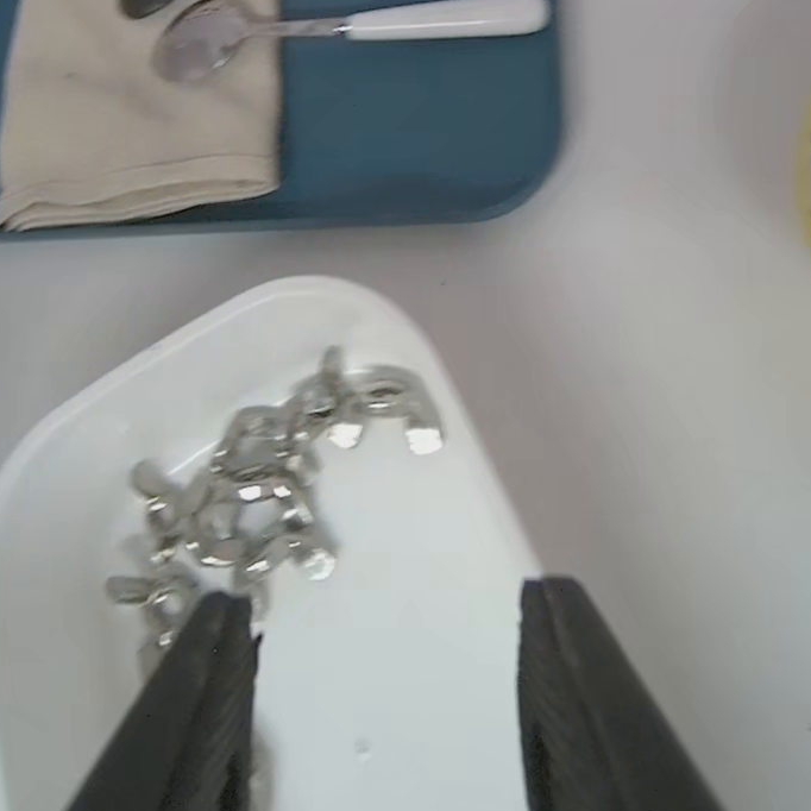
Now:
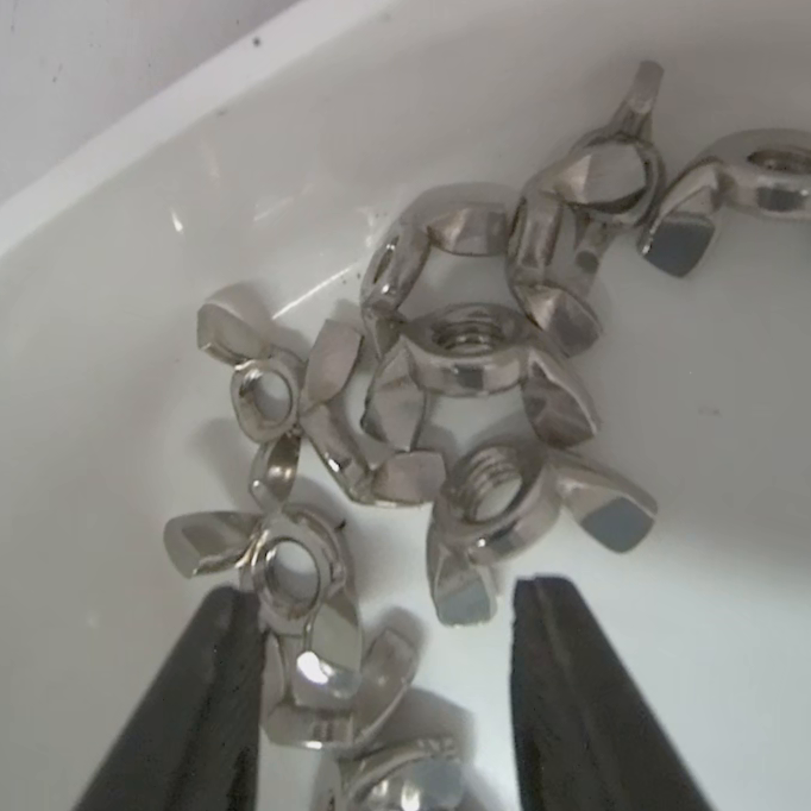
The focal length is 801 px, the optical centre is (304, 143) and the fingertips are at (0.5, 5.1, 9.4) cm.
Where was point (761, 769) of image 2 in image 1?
[373, 685]
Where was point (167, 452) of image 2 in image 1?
[108, 551]
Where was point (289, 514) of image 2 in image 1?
[170, 577]
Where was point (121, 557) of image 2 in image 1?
[76, 594]
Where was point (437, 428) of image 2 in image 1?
[241, 526]
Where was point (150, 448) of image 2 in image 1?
[100, 550]
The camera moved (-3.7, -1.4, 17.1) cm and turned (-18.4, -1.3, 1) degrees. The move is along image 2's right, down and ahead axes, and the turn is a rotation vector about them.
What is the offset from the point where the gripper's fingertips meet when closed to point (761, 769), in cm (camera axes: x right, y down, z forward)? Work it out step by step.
In image 1: (373, 685)
Lens distortion: small
Without the rotation = (373, 685) rotated by (18.4, 1.3, -1) degrees = (387, 367)
Shift in y = 367 - 769 = -402 px
Pixels from centre = 367 - 143 = 224 px
Depth = (focal length × move down - pixels from centre × move ahead) / shift = (801 × (-1.4) - 224 × 17.1) / (-402) = (-1121.4 - 3830.4) / (-402) = -4951.8 / (-402) = 12.3 cm
Right of the camera ≈ 7.0 cm
Down from the camera ≈ 9.0 cm
Offset = (right, down, depth) - fingertips = (7.0, 9.0, 12.3) - (0.5, 5.1, 9.4) = (6.5, 3.9, 2.9) cm
Between the fingers? no
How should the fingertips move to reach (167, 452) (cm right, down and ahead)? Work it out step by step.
In image 1: (108, 551)
Lens distortion: small, but non-square pixels can throw off triangulation
Depth by eye ≈ 14.5 cm
Right of the camera ≈ -2.5 cm
Down from the camera ≈ 5.2 cm
Offset = (right, down, depth) - fingertips = (-2.5, 5.2, 14.5) - (0.5, 5.1, 9.4) = (-3.0, 0.1, 5.1) cm
Between the fingers? no
